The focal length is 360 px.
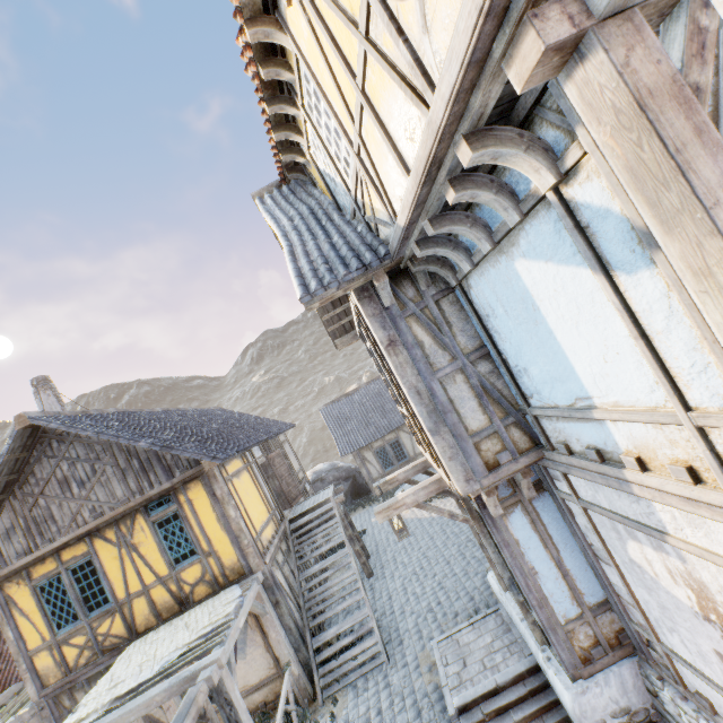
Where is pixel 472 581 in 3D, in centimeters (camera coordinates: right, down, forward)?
(292, 577, 950)

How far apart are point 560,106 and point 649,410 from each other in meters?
2.12

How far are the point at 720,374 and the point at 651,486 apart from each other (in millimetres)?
1342

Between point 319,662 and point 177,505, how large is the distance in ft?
16.9

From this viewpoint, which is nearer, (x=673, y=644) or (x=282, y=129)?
(x=673, y=644)

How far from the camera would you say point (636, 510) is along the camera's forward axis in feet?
11.0

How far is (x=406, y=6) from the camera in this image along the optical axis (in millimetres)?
2051

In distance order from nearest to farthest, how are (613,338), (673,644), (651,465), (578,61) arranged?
1. (578,61)
2. (613,338)
3. (651,465)
4. (673,644)

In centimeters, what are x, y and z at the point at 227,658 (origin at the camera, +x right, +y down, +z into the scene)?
(-226, 500, 610)

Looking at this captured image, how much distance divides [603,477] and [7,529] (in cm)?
1224

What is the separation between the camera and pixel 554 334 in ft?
10.6

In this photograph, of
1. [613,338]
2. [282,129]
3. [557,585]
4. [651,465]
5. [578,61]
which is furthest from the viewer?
[282,129]

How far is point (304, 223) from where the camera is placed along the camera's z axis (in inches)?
218

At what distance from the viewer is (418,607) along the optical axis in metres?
9.62

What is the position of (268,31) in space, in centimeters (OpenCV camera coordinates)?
(-102, -360, 394)

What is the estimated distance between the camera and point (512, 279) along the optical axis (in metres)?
3.40

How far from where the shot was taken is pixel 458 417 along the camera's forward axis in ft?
14.9

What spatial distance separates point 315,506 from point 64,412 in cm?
778

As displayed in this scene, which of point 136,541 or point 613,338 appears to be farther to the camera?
point 136,541

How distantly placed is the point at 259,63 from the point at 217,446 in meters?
8.22

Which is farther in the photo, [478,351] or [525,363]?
[478,351]

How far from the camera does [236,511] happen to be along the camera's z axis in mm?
9312

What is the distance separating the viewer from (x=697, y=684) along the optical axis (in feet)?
12.6
